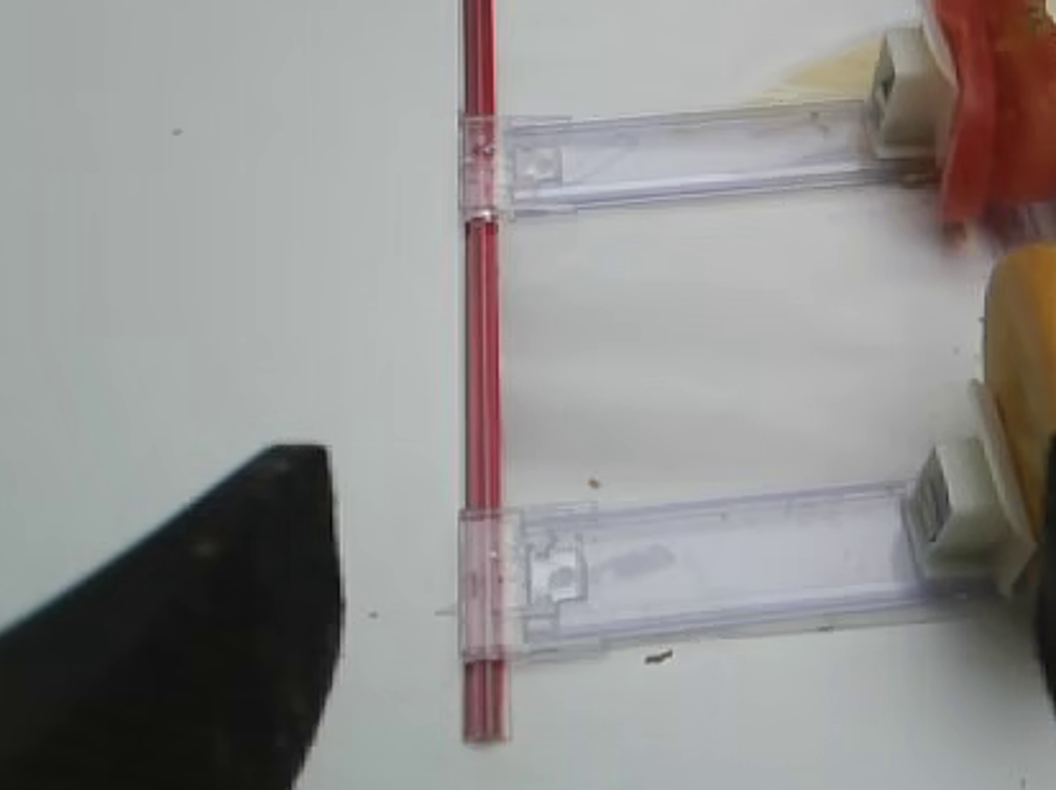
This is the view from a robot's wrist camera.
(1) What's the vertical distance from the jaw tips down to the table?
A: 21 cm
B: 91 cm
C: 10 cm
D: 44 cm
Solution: A
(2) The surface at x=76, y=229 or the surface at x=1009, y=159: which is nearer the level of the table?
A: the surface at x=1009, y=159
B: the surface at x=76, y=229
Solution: B
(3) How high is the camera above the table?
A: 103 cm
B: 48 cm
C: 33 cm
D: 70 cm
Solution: C
